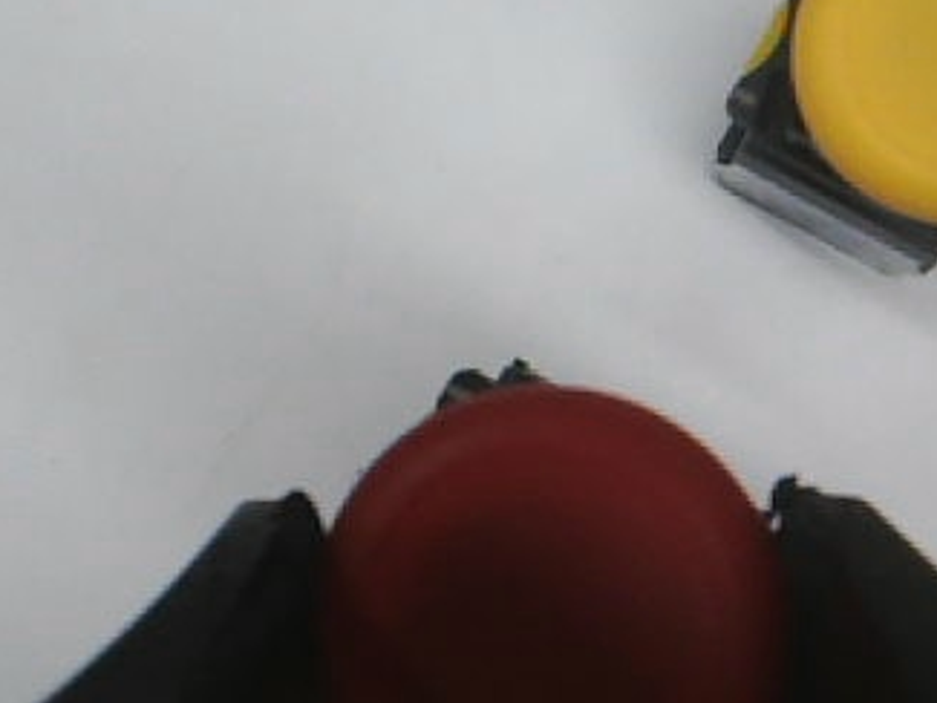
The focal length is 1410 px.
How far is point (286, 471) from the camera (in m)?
0.23
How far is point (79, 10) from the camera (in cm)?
23.4
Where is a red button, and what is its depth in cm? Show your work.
Location: (554, 609)
Edges: (324, 630), (782, 630)
Span in the image = 782 - 324 = 458 px
True span ~ 3.7 cm
Distance from the camera = focal length * true span / span in the image = 1410 * 3.7 / 458 = 11.4 cm
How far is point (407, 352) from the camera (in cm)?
23.0
